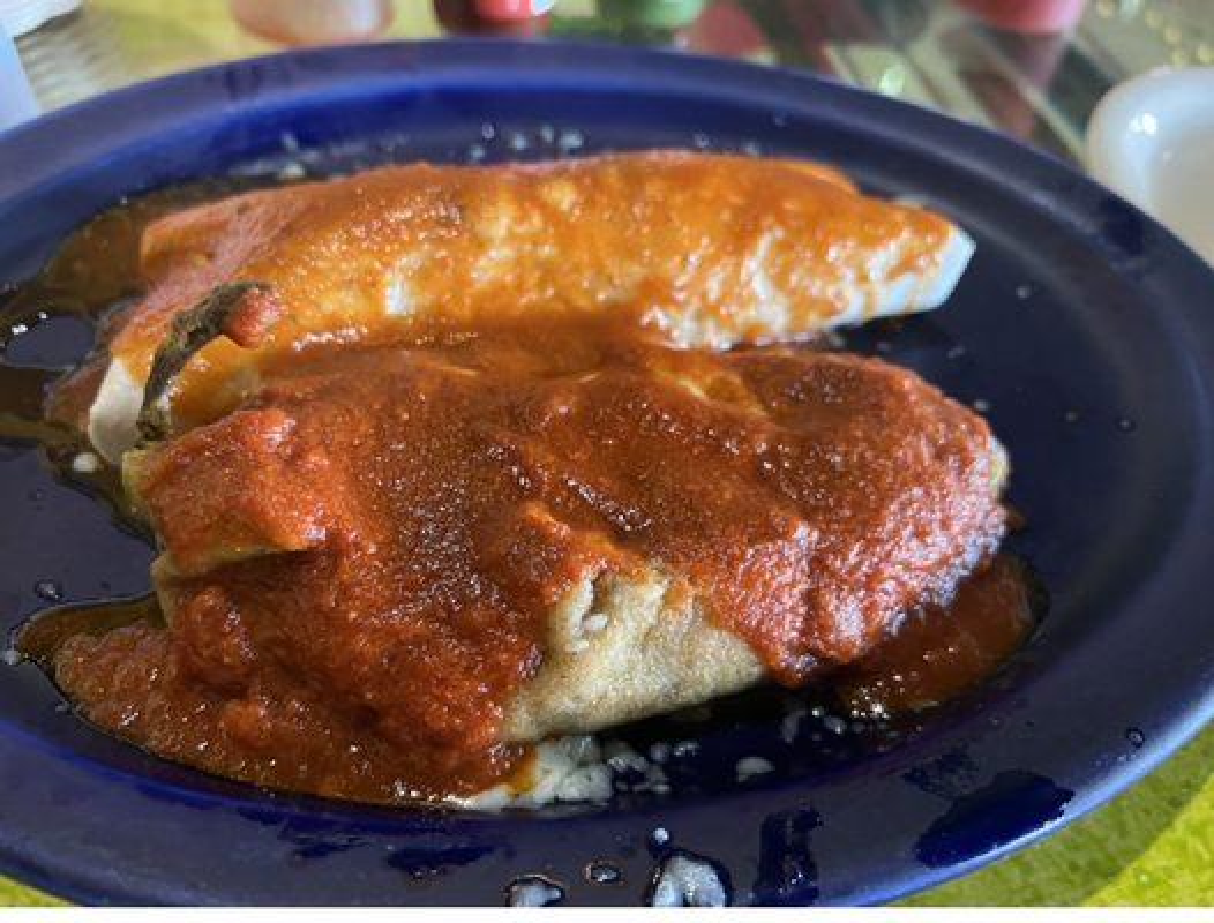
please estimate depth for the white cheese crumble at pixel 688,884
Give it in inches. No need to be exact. 12 in.
